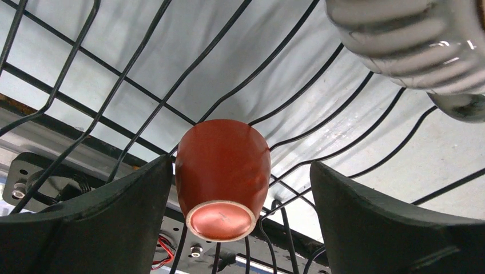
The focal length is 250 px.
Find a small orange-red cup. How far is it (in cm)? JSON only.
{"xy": [223, 162], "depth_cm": 12.6}
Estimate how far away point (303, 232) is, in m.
0.28
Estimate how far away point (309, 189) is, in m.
0.23
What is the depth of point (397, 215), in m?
0.07
